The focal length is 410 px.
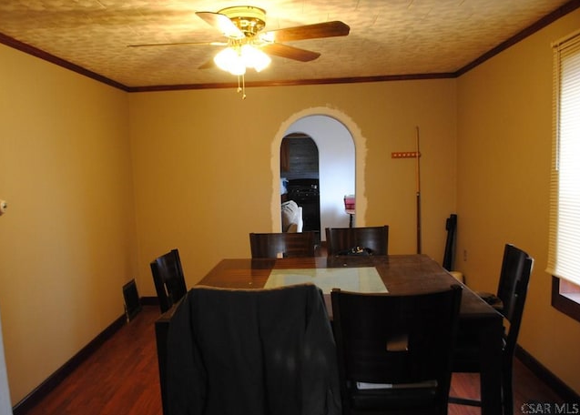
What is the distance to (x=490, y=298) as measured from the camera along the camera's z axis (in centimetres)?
215

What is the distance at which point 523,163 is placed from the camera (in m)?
2.83

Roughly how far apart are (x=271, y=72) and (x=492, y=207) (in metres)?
2.21

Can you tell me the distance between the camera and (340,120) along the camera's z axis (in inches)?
162

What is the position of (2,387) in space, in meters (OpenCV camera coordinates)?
(-0.99, 0.62, 1.40)

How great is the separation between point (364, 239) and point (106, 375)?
6.90 feet

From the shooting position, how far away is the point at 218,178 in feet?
13.8

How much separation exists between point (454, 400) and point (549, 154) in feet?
5.21

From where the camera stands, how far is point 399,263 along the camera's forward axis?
8.17 ft

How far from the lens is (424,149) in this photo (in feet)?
13.3

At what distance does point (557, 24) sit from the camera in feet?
7.90

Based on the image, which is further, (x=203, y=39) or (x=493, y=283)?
(x=493, y=283)

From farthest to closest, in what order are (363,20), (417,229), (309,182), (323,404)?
(309,182), (417,229), (363,20), (323,404)

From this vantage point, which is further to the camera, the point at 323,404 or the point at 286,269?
the point at 286,269

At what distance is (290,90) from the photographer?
4.09 metres

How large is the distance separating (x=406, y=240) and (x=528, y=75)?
192 cm

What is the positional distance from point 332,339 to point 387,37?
2.19m

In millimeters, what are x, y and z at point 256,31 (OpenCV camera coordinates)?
(-183, -956, 2209)

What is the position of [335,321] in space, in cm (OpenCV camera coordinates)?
(16, 40, 144)

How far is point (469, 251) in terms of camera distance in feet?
12.5

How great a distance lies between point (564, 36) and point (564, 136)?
56 centimetres

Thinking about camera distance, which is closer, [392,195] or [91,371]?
[91,371]

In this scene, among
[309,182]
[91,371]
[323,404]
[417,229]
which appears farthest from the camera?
[309,182]
